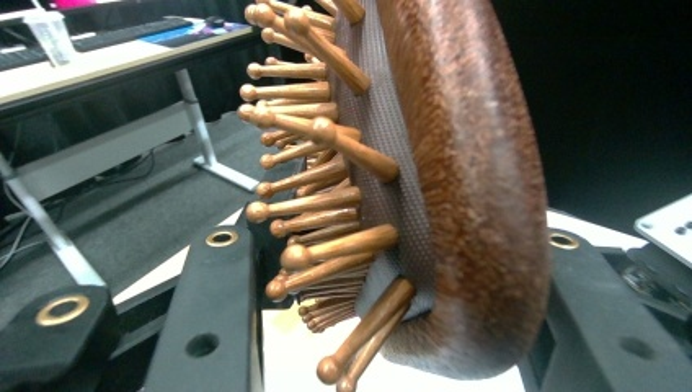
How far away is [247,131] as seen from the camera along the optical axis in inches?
91.31

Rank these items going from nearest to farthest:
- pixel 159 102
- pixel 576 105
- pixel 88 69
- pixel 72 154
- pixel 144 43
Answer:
pixel 576 105, pixel 88 69, pixel 144 43, pixel 72 154, pixel 159 102

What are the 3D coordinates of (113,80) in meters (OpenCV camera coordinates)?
(-0.615, -0.305, 0.933)

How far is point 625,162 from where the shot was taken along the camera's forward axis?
0.476 meters

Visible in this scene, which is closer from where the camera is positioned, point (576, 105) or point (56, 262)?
point (576, 105)

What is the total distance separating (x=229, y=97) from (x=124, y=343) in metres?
2.354

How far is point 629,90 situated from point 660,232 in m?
0.320

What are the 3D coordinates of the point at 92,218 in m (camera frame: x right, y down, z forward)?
(-1.184, 0.107, 1.646)

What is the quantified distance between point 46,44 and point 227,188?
0.939m

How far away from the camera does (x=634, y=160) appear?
0.468 m

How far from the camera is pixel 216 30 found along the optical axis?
1.288m

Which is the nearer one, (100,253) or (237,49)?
(237,49)

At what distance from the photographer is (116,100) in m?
1.753

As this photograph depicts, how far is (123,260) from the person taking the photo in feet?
4.626

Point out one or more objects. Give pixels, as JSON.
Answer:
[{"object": "brush", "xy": [465, 178]}]

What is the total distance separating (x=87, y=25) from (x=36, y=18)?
2.299 feet

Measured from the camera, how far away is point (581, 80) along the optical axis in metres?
0.475

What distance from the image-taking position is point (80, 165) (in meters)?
1.440
